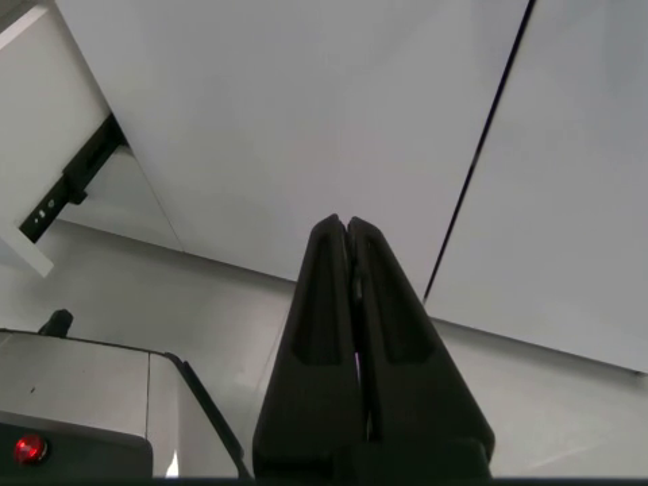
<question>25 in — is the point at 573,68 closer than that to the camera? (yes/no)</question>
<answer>Yes</answer>
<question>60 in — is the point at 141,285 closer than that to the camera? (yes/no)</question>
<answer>Yes</answer>
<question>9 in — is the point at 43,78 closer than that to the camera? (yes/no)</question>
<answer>No</answer>
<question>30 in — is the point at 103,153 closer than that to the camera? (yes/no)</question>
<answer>Yes</answer>
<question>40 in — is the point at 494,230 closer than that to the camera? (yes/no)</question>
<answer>Yes</answer>
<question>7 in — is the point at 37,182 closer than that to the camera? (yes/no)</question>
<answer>No</answer>
